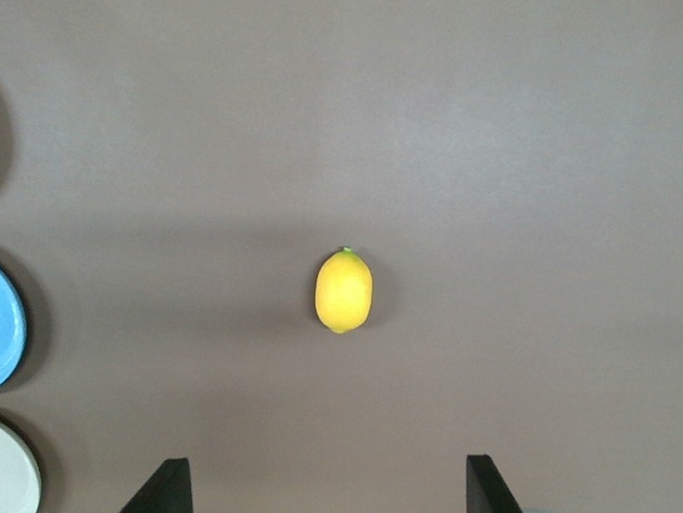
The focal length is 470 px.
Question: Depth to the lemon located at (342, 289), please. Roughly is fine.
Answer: Approximately 0.48 meters

